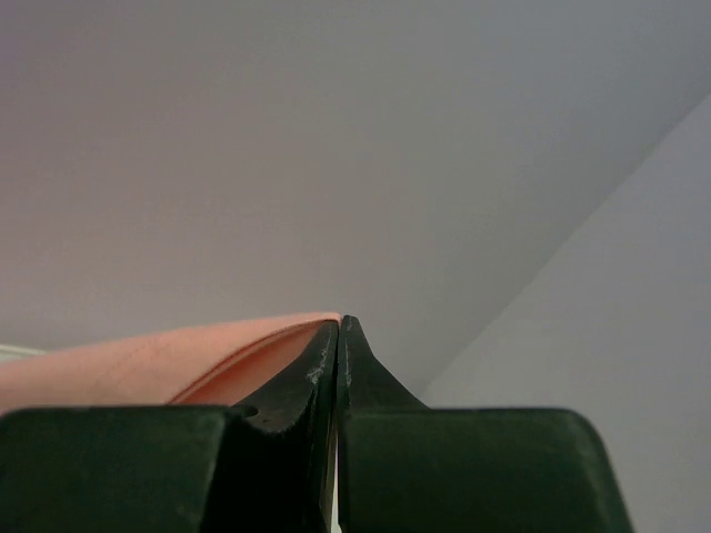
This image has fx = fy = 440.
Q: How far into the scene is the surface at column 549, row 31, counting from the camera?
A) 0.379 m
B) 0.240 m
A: A) 0.379 m
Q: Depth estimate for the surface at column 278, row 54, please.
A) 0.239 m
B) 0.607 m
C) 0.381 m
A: C) 0.381 m
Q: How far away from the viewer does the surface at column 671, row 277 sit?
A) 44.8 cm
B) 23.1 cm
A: A) 44.8 cm
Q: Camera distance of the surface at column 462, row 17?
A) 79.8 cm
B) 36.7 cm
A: B) 36.7 cm
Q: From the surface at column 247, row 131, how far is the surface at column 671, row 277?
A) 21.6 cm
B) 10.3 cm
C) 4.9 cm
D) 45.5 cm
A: D) 45.5 cm
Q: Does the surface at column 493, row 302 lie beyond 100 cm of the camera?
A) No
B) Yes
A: A) No
